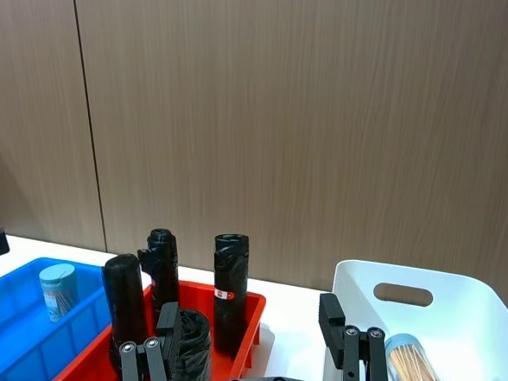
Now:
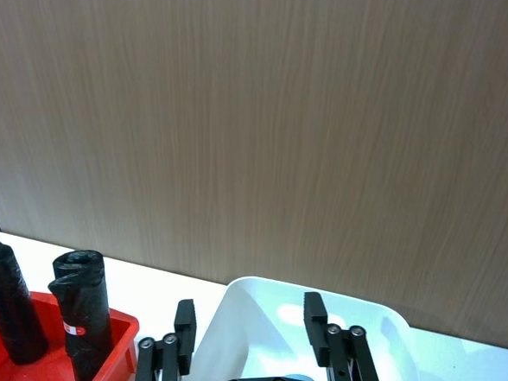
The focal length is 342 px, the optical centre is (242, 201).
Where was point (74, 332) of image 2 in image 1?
[225, 296]
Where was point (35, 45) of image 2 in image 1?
[176, 98]
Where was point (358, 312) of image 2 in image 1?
[443, 283]
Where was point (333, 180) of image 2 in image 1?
[406, 187]
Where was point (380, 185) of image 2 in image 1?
[444, 188]
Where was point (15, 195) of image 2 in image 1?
[128, 219]
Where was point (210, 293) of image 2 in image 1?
[298, 295]
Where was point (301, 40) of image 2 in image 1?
[382, 86]
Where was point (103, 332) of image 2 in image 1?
[243, 300]
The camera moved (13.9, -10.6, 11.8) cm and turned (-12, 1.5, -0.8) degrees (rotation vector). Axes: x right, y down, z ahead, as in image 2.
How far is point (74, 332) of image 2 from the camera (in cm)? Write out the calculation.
Match in image 1: (225, 296)
Lens distortion: small
With the camera's turn undone = (225, 296) rotated by (12, -1.5, 0.8) degrees = (216, 222)
Parallax in x = 216 - 74 = 142 px
Pixels from centre = 216 - 242 = -26 px
Depth = (focal length * move right - pixels from centre * move ahead) / parallax = (342 * 13.9 - (-26) * 11.8) / 142 = (4753.8 - (-306.8)) / 142 = 5060.6 / 142 = 35.6 cm
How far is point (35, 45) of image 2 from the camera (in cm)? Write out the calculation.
Match in image 1: (176, 98)
Lens distortion: small
With the camera's turn undone = (176, 98) rotated by (12, -1.5, 0.8) degrees = (162, 11)
Parallax in x = 162 - 35 = 127 px
Pixels from centre = 162 - 242 = -80 px
Depth = (focal length * move right - pixels from centre * move ahead) / parallax = (342 * 13.9 - (-80) * 11.8) / 127 = (4753.8 - (-944)) / 127 = 5697.8 / 127 = 44.9 cm
